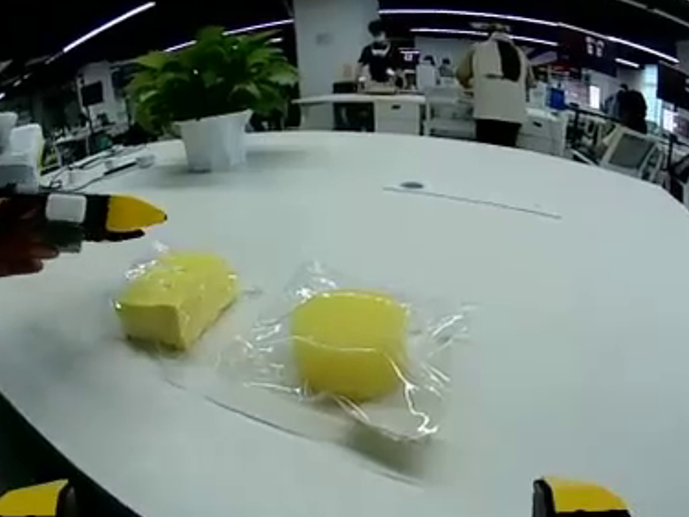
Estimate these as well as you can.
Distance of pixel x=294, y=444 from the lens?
0.20 meters
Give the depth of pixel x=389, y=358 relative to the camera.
0.22 meters
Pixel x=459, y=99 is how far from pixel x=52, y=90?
5.87 meters
